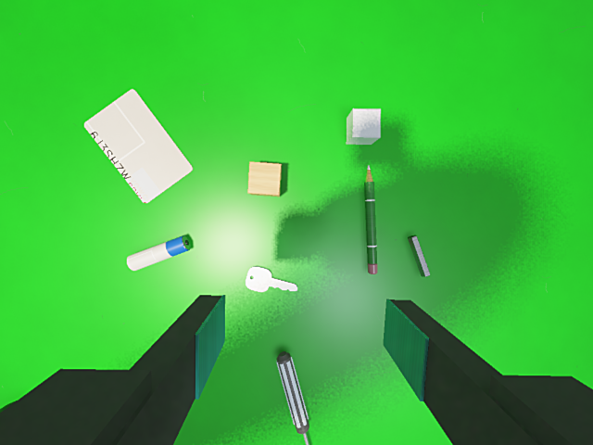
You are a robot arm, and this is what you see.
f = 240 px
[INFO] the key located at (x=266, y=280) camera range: 220 mm.
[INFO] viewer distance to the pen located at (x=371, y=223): 216 mm.
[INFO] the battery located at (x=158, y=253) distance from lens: 203 mm.
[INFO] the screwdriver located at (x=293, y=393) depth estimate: 216 mm.
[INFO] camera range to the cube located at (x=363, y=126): 197 mm.
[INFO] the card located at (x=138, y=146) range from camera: 211 mm.
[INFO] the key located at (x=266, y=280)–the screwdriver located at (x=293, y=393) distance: 104 mm.
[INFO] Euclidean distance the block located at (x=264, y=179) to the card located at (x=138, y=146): 120 mm.
